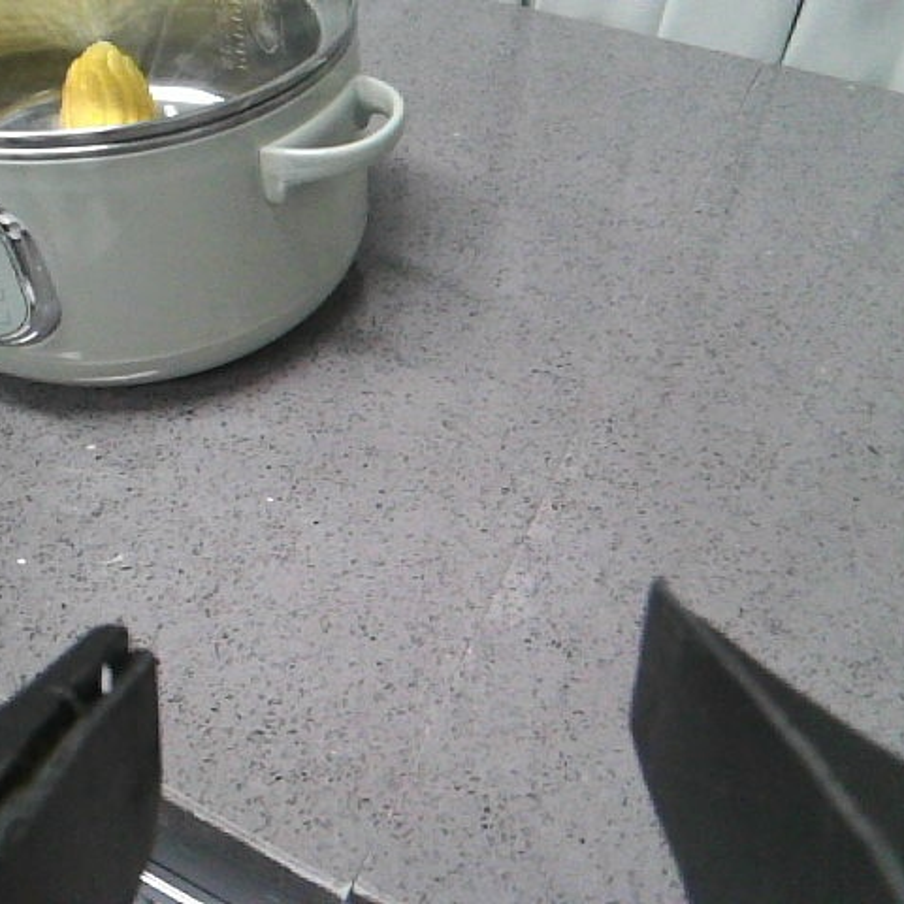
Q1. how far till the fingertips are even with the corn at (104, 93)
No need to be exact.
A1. About 38 centimeters.

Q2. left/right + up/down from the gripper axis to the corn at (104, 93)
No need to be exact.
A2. 14 centimeters left, then 7 centimeters up.

